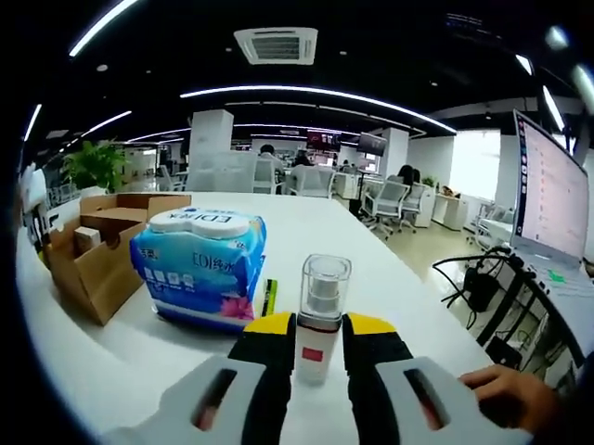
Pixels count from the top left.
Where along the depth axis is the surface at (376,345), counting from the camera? 7.2 cm
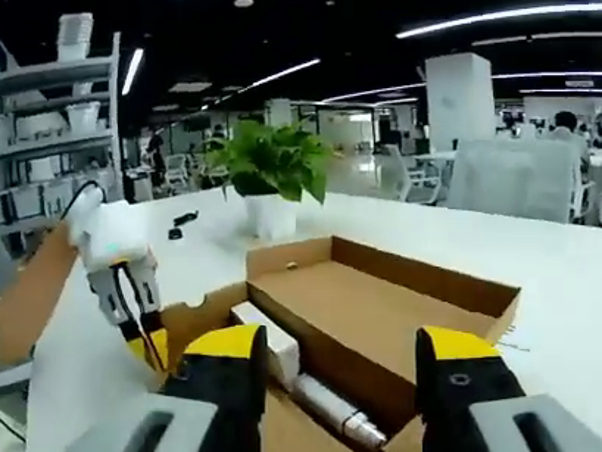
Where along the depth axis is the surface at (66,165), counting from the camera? 250.0 cm
